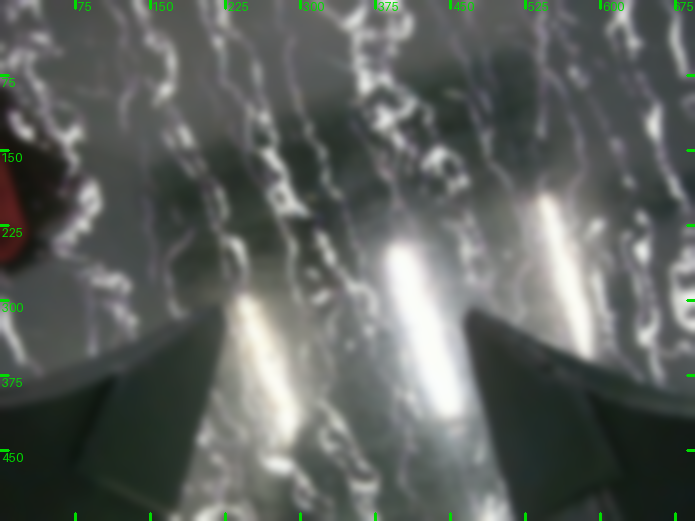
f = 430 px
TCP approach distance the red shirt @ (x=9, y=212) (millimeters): 158
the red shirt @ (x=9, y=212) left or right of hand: left
